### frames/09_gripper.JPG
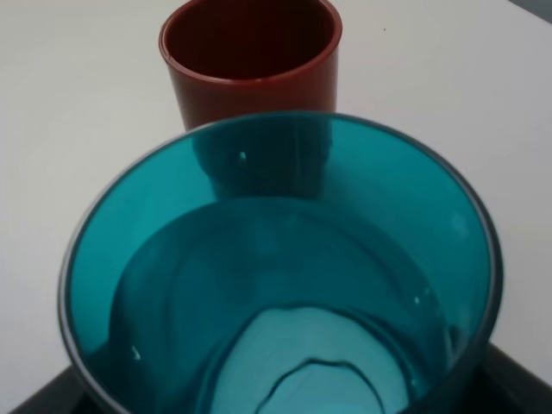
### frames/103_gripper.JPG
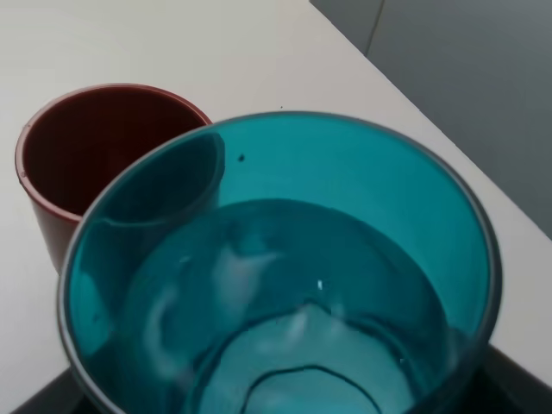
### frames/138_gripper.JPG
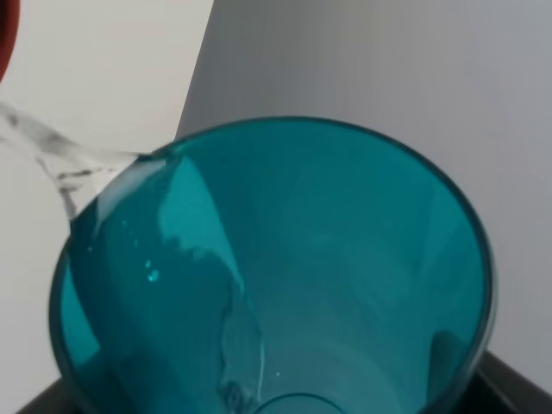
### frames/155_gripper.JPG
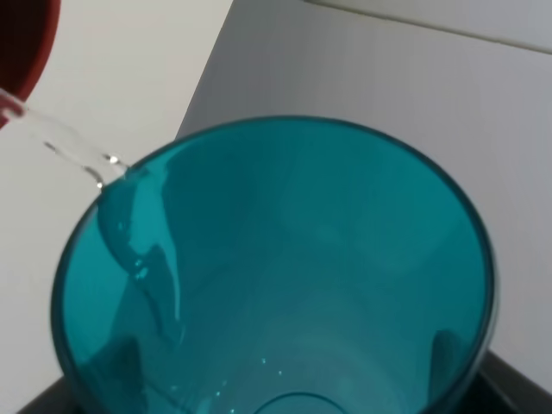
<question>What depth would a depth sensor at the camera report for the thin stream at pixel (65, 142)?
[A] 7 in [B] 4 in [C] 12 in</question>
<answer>C</answer>
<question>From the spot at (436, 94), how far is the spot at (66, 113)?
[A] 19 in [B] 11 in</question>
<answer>B</answer>
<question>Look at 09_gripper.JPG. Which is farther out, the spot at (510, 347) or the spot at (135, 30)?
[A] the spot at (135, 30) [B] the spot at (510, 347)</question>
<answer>A</answer>
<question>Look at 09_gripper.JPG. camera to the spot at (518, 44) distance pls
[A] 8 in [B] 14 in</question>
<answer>B</answer>
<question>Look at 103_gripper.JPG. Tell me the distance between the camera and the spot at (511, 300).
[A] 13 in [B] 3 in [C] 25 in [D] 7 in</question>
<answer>A</answer>
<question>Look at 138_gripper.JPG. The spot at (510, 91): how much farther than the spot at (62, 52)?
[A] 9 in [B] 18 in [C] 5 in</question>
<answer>C</answer>
